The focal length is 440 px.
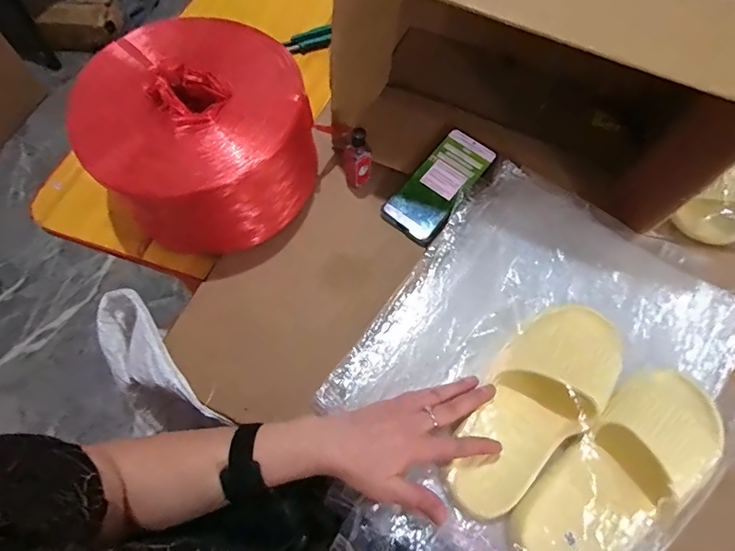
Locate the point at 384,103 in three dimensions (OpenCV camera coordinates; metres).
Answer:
(0.024, -0.245, 0.629)

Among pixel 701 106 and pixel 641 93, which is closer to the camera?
pixel 701 106

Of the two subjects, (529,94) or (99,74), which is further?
(529,94)

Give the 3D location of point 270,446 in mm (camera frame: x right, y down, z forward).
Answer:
(-87, 154, 393)

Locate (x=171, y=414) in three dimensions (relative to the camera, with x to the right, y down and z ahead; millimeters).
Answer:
(-263, 187, 588)

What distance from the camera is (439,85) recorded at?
0.635 metres

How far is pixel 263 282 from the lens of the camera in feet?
1.746

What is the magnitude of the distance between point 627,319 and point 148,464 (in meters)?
0.523

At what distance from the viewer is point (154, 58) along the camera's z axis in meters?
0.545

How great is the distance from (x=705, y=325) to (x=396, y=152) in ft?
1.384

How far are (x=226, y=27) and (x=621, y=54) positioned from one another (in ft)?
1.435

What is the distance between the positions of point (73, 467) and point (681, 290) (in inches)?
24.40

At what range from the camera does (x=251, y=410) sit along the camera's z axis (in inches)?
18.62

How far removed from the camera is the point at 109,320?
0.559 m

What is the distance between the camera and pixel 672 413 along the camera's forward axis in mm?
434

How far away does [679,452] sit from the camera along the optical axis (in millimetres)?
402

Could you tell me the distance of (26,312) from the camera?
1.249 m

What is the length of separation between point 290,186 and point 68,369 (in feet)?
3.349

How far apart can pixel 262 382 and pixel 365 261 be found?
0.185 metres

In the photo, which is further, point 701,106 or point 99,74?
point 99,74

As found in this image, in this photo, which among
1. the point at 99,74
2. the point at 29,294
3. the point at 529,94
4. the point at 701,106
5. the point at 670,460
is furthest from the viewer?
the point at 29,294

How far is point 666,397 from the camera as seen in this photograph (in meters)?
0.448

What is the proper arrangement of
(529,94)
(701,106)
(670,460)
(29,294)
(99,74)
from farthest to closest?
(29,294) → (529,94) → (99,74) → (701,106) → (670,460)
